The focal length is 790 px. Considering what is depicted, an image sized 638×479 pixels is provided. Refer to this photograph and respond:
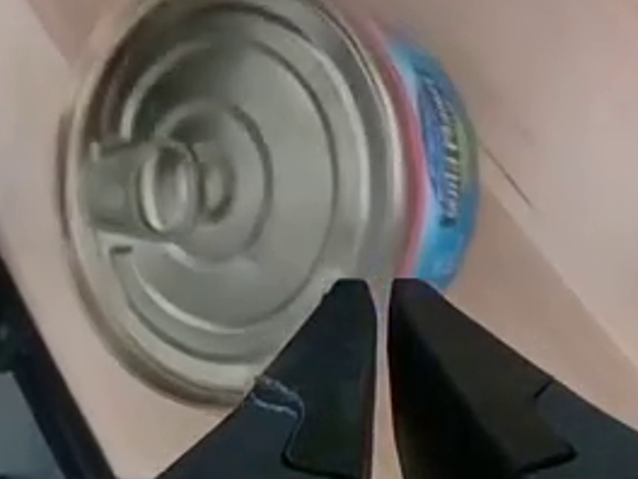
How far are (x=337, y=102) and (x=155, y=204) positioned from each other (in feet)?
0.135

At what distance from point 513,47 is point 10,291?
0.175 m

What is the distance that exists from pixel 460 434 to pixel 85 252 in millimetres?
101

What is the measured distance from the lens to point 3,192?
25.3cm

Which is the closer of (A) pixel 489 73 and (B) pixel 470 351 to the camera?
(B) pixel 470 351

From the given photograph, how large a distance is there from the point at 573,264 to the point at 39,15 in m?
0.175

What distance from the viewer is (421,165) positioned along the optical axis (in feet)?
0.430

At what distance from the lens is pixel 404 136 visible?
12.8 centimetres

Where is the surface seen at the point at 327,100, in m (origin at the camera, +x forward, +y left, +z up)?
(0.132, -0.001, 0.023)

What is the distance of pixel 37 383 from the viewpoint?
0.248 meters

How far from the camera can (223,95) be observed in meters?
0.143

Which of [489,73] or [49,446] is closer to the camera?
[489,73]

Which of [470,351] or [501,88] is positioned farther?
[501,88]

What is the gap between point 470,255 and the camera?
0.166 m

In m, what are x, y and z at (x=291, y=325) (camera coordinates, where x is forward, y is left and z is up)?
(0.133, 0.005, -0.014)

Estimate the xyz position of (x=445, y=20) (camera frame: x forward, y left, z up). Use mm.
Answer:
(165, -27, 46)

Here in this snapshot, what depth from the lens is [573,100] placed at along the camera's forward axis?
0.496 feet

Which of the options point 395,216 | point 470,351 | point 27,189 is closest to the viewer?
point 470,351

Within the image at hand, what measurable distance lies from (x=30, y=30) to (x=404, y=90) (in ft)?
0.510

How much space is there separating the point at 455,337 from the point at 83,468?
0.603ft

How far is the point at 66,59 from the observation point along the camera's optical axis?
0.760 feet

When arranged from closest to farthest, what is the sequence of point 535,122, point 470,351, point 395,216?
point 470,351, point 395,216, point 535,122

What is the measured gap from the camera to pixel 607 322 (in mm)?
151
